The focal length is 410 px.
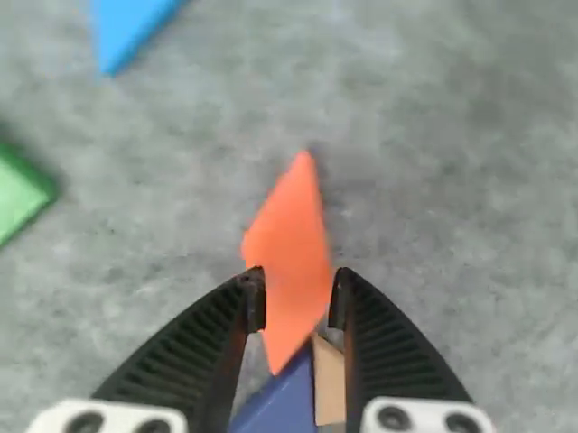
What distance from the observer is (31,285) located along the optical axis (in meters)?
0.134

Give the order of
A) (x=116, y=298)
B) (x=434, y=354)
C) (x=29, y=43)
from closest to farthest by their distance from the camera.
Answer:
1. (x=434, y=354)
2. (x=29, y=43)
3. (x=116, y=298)

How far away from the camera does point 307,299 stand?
139 mm

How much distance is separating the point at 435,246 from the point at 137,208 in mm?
101

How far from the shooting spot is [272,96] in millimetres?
125

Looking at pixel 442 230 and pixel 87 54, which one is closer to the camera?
pixel 87 54

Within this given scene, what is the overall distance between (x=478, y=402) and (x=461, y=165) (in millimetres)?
99

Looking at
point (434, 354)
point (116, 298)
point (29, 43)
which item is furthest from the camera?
point (116, 298)

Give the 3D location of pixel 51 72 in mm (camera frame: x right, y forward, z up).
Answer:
(-71, 118, 42)

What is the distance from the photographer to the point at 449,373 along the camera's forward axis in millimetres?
86

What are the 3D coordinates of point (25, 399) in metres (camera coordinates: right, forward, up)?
(-0.097, 0.144, -0.065)

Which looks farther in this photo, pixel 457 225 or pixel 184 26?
pixel 457 225

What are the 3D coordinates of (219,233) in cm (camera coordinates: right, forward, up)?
(-2.6, 13.5, -0.5)

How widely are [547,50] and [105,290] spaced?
163 millimetres

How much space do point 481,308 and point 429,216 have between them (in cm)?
4.4

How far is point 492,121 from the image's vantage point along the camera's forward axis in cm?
13.4

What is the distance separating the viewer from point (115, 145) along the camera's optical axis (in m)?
0.125

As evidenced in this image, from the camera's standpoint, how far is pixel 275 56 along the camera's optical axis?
0.122 meters

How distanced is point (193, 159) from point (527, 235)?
11.9cm

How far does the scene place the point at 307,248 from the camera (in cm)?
13.5

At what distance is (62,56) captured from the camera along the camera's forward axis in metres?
0.117

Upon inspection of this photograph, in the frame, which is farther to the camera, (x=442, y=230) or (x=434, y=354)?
(x=442, y=230)

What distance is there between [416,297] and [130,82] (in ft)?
0.390
